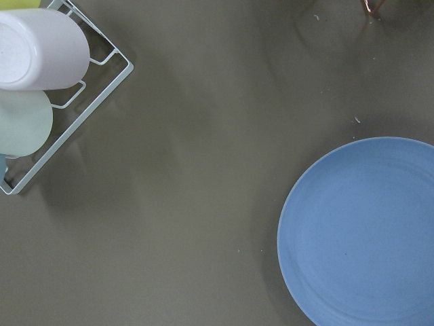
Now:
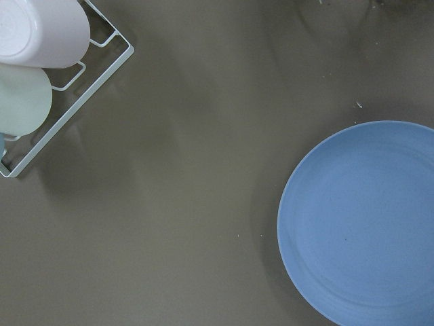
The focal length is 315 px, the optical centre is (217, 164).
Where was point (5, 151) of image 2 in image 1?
[6, 168]
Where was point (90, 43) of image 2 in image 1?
[90, 63]
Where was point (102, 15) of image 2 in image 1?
[101, 34]
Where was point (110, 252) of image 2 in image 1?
[111, 268]
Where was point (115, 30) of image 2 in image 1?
[114, 48]
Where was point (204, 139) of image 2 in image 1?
[204, 155]
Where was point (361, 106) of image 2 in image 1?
[359, 122]
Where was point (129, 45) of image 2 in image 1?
[128, 63]
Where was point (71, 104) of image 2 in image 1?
[72, 122]
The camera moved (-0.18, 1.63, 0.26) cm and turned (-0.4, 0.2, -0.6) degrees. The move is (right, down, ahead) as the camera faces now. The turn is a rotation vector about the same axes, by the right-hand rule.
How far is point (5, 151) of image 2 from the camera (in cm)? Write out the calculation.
In image 1: (6, 168)
Lens distortion: small
Without the rotation = (6, 168) rotated by (0.4, -0.2, 0.6) degrees = (4, 164)
Shift in y = 164 - 151 = 13 px
Pixels from centre = 164 - 164 = 0 px
Depth = (focal length · move down - pixels from centre · move ahead) / shift = (315 · 1.63 - 0 · 0.26) / 13 = (513.45 - 0) / 13 = 513.45 / 13 = 39.5 cm
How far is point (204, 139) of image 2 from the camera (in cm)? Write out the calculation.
In image 1: (204, 155)
Lens distortion: small
Without the rotation = (204, 155) rotated by (0.4, -0.2, 0.6) degrees = (203, 153)
Shift in y = 153 - 139 = 14 px
Pixels from centre = 153 - 164 = -11 px
Depth = (focal length · move down - pixels from centre · move ahead) / shift = (315 · 1.63 - (-11) · 0.26) / 14 = (513.45 - (-2.86)) / 14 = 516.31 / 14 = 36.9 cm
